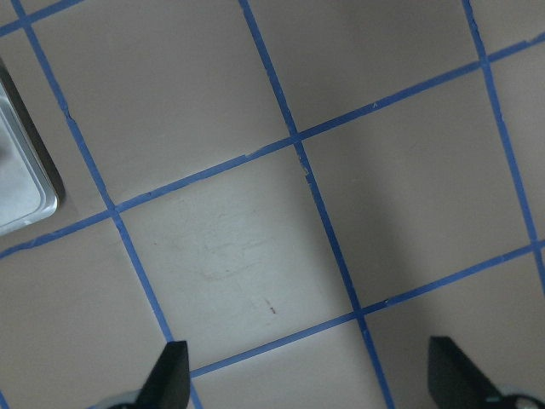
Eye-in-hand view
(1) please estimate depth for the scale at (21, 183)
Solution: Approximately 0.443 m
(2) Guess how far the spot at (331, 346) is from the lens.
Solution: Approximately 0.516 m
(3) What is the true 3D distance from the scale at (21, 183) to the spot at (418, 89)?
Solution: Approximately 0.469 m
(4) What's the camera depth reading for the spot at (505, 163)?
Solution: Approximately 0.483 m
